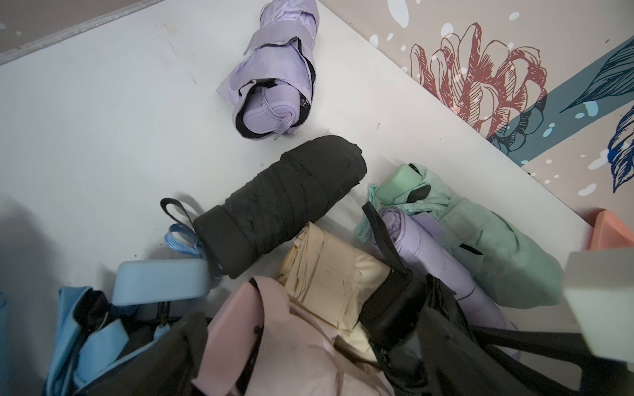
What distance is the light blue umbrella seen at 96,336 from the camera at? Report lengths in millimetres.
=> Roughly 111 mm
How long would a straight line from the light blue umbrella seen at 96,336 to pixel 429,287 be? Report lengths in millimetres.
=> Roughly 196 mm
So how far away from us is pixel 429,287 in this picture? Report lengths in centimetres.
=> Roughly 15.5 cm
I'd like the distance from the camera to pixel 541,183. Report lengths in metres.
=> Roughly 0.447 m
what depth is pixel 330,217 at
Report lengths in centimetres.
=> Roughly 23.2 cm
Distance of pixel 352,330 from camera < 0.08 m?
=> No
